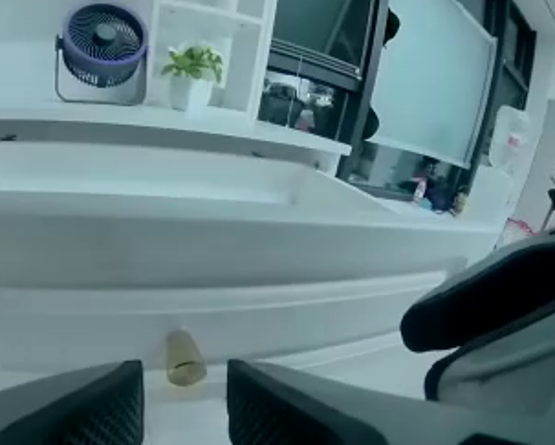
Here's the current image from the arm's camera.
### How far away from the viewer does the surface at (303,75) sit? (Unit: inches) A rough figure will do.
56 inches

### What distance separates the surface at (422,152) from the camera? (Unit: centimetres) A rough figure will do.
222 centimetres

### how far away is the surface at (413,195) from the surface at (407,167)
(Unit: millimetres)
232 millimetres

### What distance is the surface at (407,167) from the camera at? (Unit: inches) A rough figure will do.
92 inches

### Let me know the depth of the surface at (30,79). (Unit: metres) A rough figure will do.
0.58 metres

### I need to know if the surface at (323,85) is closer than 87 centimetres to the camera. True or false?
false

